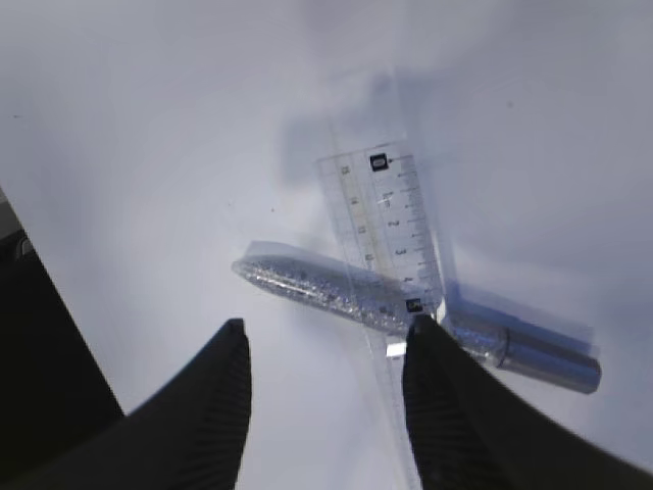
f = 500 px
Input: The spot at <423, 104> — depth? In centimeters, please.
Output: about 16.9 cm
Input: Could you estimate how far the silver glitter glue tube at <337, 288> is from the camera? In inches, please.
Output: about 7.2 in
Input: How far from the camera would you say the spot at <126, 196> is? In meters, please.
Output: about 0.197 m
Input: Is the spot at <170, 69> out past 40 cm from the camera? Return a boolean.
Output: false
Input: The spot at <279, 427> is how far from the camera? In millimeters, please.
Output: about 210 mm
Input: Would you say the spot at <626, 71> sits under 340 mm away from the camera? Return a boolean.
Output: true
